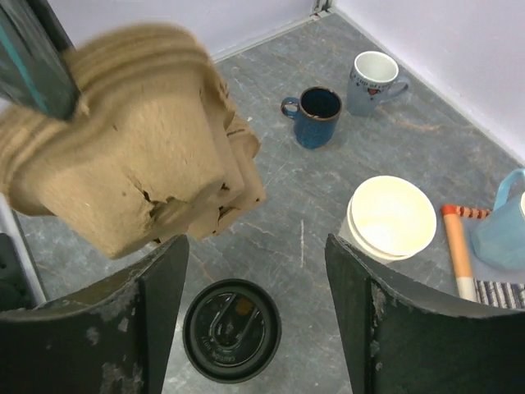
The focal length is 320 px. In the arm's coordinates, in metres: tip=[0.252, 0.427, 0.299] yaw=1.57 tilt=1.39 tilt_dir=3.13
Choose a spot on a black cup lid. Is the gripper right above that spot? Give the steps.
Black cup lid: pixel (232, 320)
Spot straight below the gripper: (247, 309)
Offset right in the image ≈ -0.013 m
Offset up in the image ≈ -0.009 m
Image right, in the arm's axes = (cos(yaw), sin(yaw)) = (cos(1.57), sin(1.57)) = (0.001, 1.000)
Image up, in the arm's axes = (-sin(yaw), cos(yaw)) = (-1.000, 0.001)
Move = offset right × image right + offset up × image up = -0.013 × (0.001, 1.000) + (-0.009) × (-1.000, 0.001) = (0.009, -0.013) m
New position = tip + move = (0.252, 0.427) + (0.009, -0.013) = (0.261, 0.414) m
Length of the move = √(0.009² + (-0.013)²) = 0.016 m
Lined up (within 0.02 m)? 0.016 < 0.02, so yes
